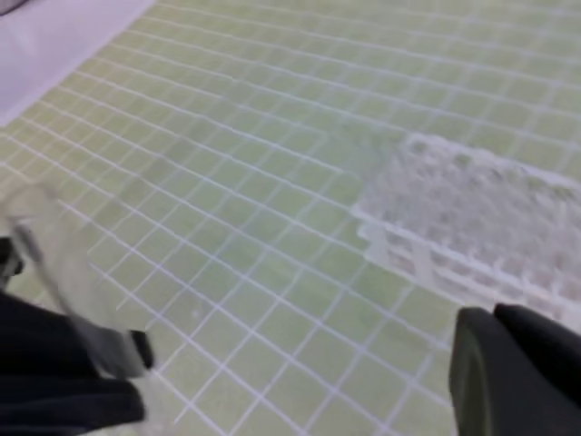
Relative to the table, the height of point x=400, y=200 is 0.065 meters.
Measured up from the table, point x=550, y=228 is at 0.063 meters.
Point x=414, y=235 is 0.064 meters above the table.
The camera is 0.411 meters above the table.
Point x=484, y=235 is 0.062 meters above the table.
